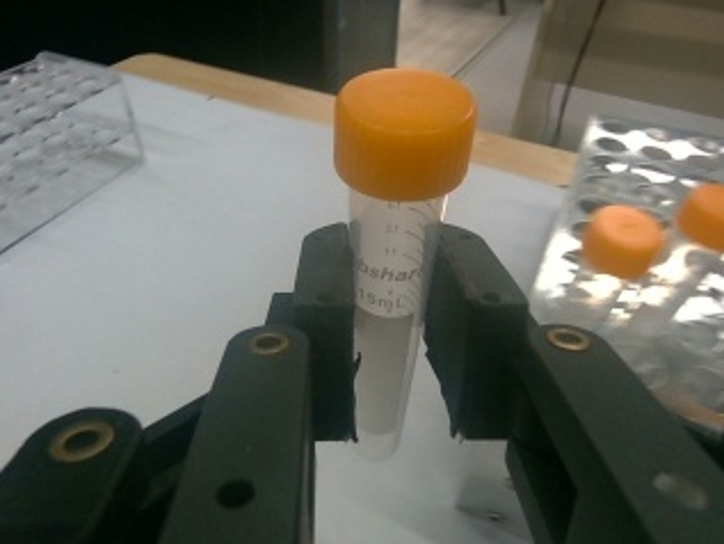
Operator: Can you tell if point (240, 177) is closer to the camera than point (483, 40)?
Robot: yep
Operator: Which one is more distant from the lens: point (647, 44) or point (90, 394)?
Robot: point (647, 44)
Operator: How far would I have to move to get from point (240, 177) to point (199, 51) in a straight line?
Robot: approx. 1.19 m
